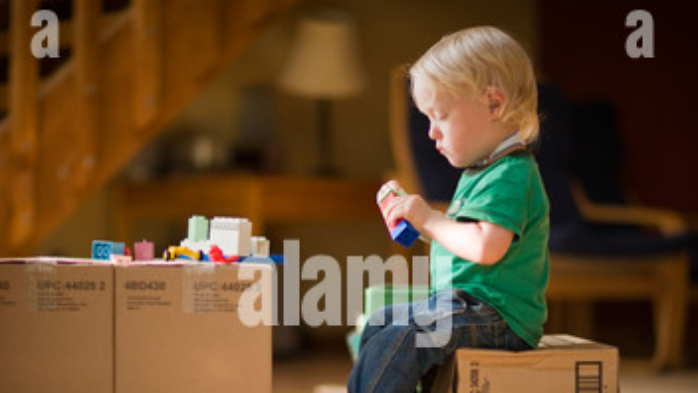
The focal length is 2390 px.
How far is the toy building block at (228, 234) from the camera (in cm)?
419.9
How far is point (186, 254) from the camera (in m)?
4.20
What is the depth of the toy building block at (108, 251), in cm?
421.2
